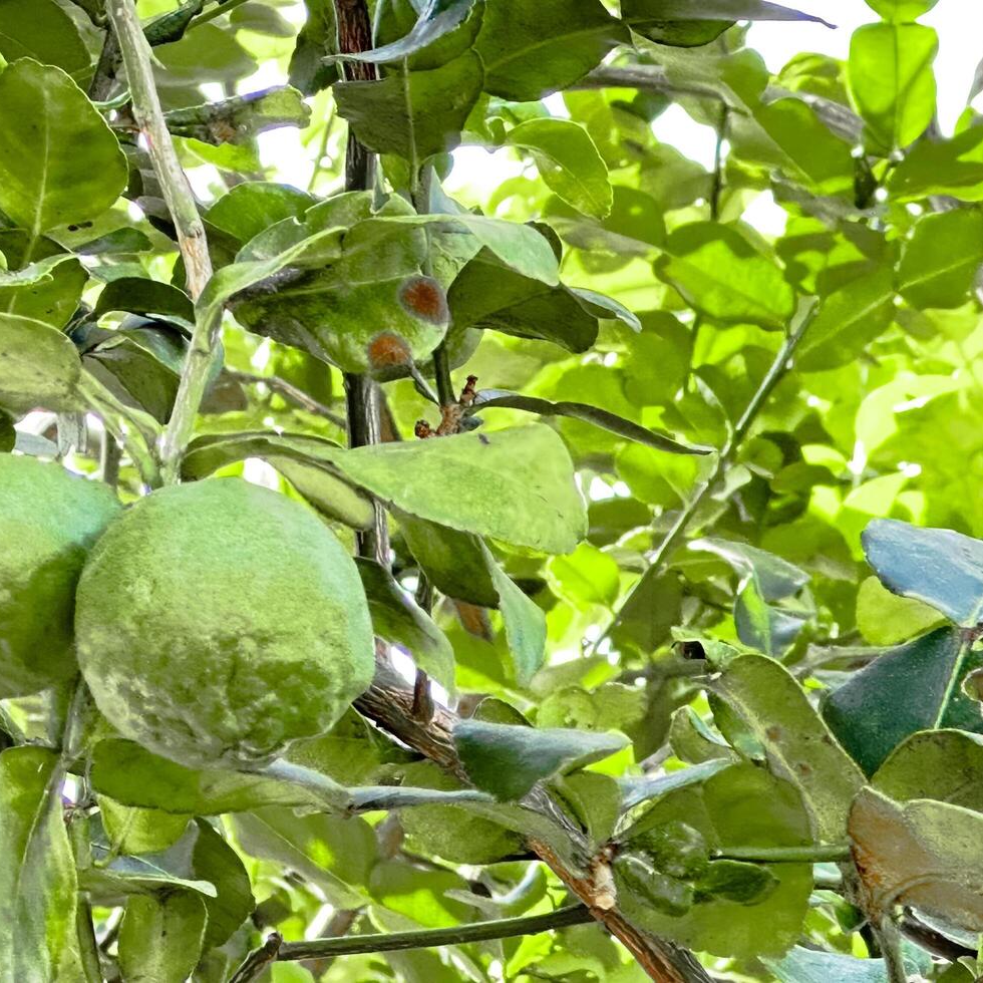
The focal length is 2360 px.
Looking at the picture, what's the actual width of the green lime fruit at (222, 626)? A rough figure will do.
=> about 0.05 m
